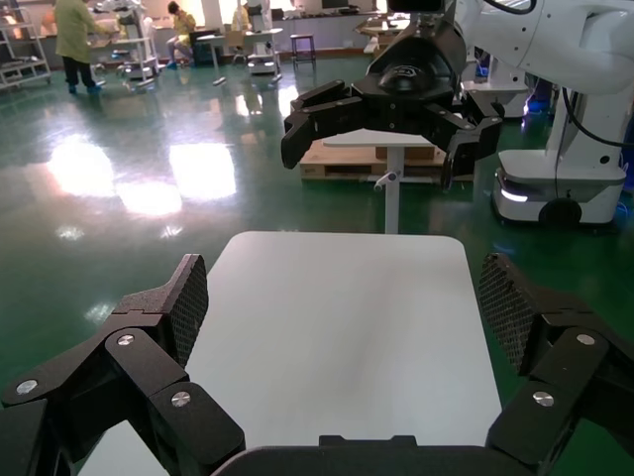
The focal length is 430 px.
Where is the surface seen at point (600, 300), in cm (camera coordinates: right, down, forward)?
(101.6, 22.6, 154.8)

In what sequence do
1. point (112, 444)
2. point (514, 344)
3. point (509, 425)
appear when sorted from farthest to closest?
1. point (112, 444)
2. point (514, 344)
3. point (509, 425)

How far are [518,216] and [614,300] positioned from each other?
1.733 ft

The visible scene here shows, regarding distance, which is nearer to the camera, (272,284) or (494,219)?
(272,284)

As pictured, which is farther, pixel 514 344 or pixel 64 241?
pixel 64 241

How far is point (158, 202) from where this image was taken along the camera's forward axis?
2629 millimetres

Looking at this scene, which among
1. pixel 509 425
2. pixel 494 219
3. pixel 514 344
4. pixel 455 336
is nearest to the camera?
pixel 509 425

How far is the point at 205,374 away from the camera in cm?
63.9

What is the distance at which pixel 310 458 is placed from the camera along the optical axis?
70mm

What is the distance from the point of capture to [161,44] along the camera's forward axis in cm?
544.2

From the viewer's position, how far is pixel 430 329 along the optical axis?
2.406 ft

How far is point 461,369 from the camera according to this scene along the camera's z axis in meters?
0.661

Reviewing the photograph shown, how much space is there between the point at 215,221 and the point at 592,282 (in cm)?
183.6

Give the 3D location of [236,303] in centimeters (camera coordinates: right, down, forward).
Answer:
(-14.6, 11.9, 77.2)

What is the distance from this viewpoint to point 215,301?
77.6 centimetres

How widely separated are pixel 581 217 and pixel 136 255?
2.081 metres

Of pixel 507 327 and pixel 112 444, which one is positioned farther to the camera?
pixel 112 444

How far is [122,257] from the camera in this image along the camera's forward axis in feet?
7.071

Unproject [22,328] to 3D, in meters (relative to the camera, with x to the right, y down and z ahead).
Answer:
(-1.219, 0.375, 1.740)

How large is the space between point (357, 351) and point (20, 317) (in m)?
1.732

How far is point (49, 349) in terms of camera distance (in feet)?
5.400

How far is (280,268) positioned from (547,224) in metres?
1.530

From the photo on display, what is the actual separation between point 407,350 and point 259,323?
250mm
